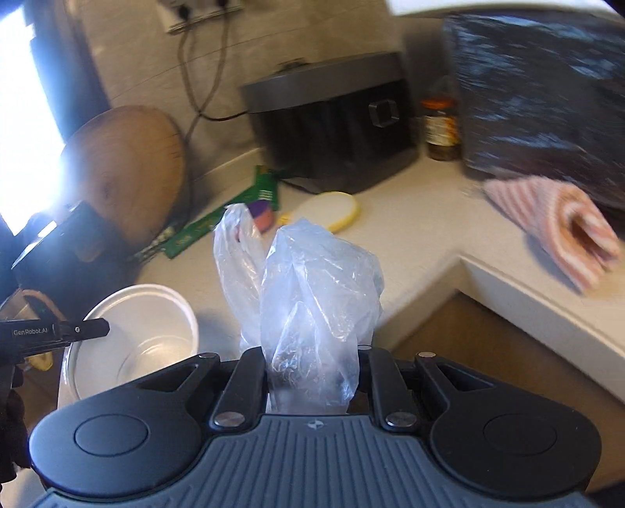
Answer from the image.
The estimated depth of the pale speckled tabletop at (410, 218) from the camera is 37.4 centimeters.
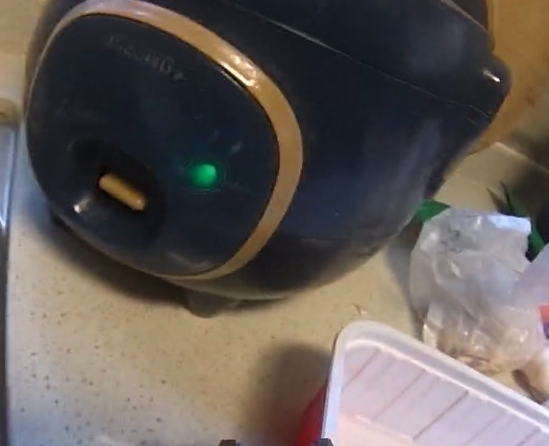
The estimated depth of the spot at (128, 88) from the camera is 17.7 centimeters.
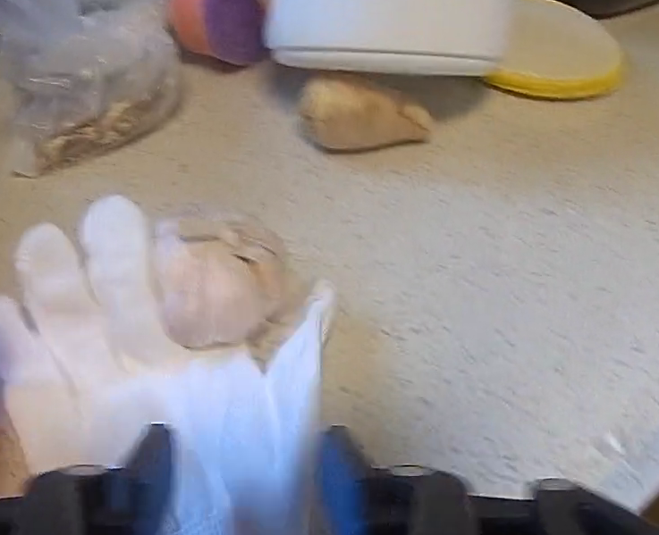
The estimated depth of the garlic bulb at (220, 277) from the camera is 21.1 centimeters.
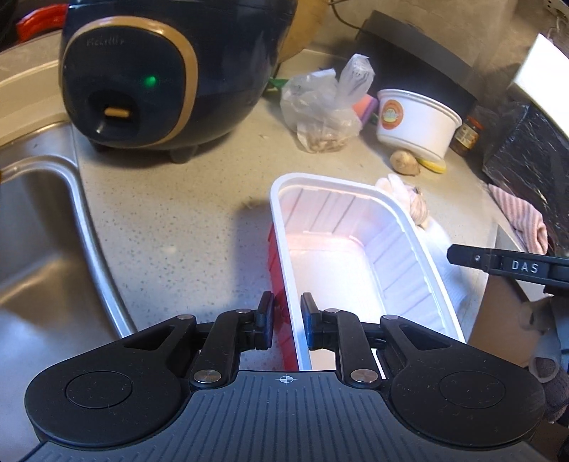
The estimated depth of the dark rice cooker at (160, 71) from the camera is 13.1 centimeters.
